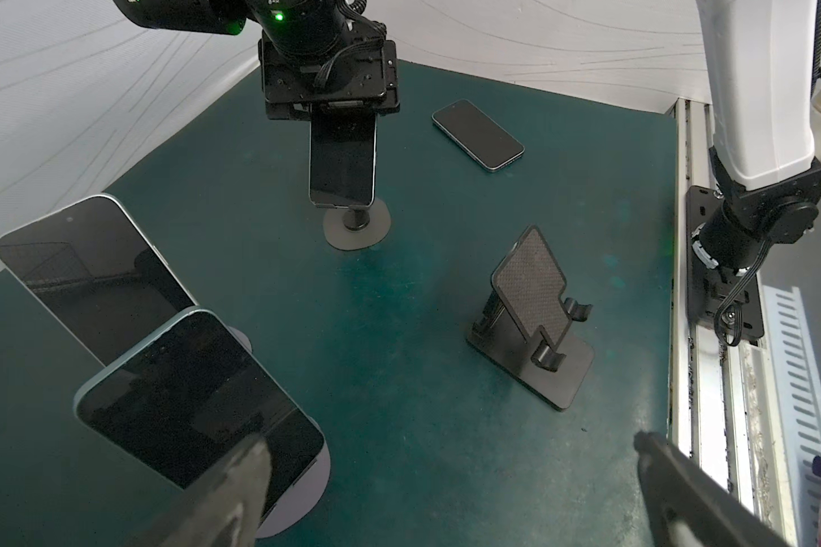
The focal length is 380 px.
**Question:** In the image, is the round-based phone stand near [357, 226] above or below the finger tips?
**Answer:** above

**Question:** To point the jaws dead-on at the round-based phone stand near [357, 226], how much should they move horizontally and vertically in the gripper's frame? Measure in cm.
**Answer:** left by 11.7 cm; down by 10.6 cm

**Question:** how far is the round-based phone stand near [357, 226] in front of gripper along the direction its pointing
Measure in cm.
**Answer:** 36.2 cm

